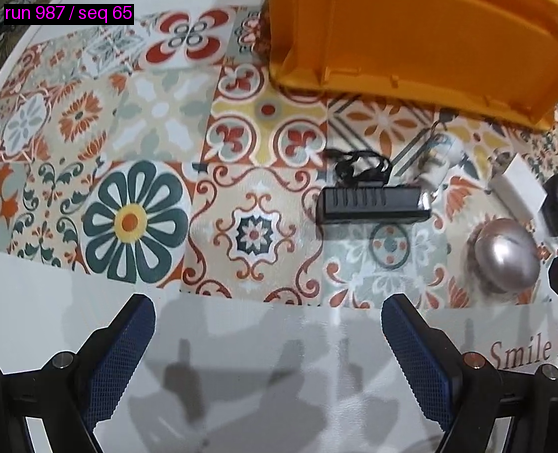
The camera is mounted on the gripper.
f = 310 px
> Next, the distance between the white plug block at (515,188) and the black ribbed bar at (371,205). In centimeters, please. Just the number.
13.1
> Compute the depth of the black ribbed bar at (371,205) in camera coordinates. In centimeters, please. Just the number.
17.7
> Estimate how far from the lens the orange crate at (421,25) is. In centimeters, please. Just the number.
15.1
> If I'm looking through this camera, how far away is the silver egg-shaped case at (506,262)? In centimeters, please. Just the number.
16.5
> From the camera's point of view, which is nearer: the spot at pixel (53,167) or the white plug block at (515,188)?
white plug block at (515,188)
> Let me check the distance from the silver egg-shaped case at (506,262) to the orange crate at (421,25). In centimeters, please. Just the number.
16.7
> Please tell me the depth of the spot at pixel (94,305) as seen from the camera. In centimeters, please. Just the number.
19.0
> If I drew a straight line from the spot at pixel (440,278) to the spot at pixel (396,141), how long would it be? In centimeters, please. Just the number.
10.8
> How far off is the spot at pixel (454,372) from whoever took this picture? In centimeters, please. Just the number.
6.6
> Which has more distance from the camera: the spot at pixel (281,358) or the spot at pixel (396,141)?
spot at pixel (396,141)
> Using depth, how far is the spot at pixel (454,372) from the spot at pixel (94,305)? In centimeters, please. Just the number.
22.1
